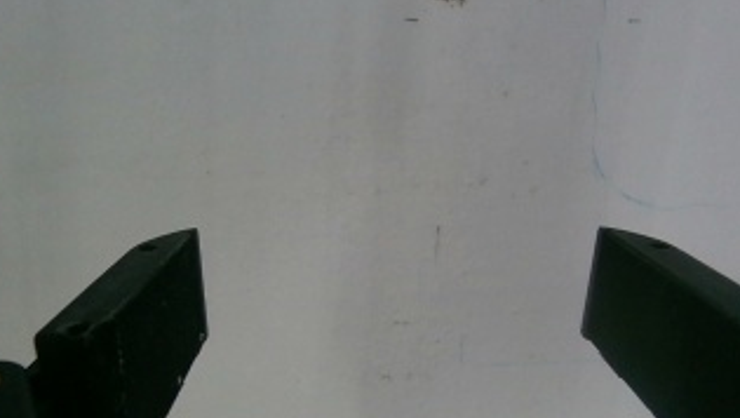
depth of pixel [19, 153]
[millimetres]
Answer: Its depth is about 198 mm.
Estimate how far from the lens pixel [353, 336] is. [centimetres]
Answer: About 22.3 cm.
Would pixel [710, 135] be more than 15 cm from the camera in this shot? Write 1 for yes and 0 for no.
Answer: 1
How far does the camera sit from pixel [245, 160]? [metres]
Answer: Its depth is about 0.206 m.
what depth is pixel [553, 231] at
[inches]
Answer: Pixel [553, 231] sits about 8.7 in away.
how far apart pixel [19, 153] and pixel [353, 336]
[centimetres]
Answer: Just about 15.6 cm.
